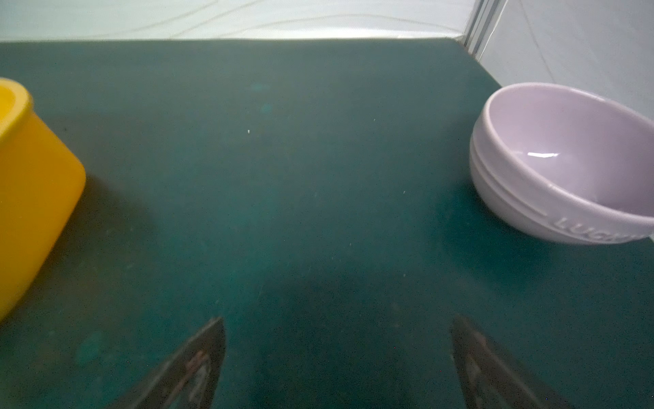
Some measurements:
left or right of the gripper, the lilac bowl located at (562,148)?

right

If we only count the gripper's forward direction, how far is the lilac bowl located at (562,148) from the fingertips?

12.0 cm

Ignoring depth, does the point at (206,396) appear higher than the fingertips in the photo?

no

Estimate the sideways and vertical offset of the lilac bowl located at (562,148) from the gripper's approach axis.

right 18.4 cm, up 4.2 cm

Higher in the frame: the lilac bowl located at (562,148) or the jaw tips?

the lilac bowl located at (562,148)

